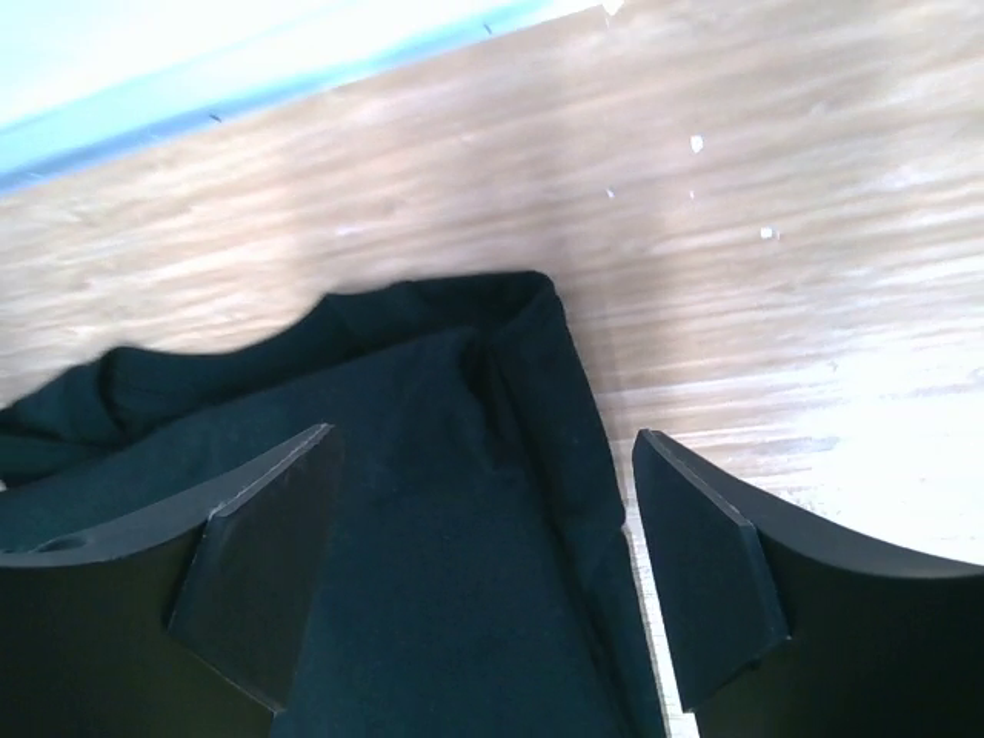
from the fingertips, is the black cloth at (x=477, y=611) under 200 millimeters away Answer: yep
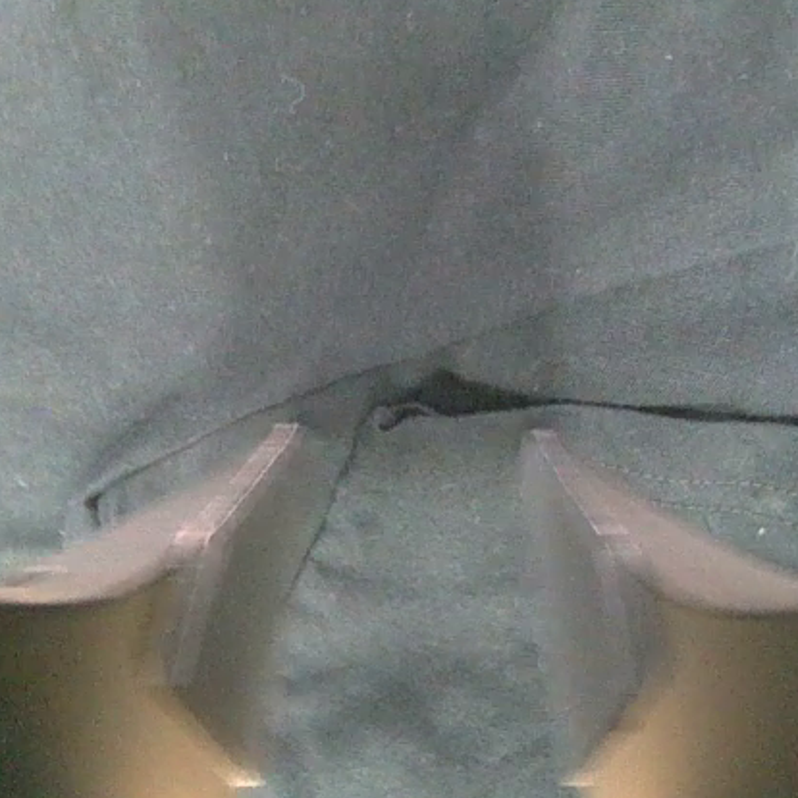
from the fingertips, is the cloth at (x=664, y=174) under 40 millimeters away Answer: nope
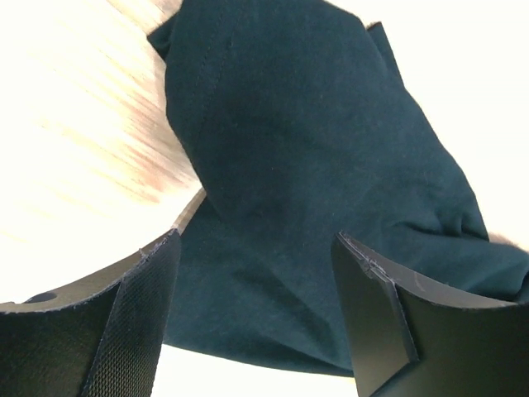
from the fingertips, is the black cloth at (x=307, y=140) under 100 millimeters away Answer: yep
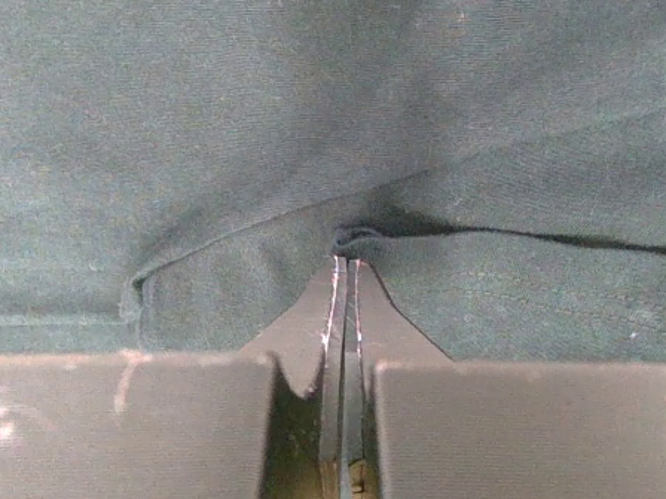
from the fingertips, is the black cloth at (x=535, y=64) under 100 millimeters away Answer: yep
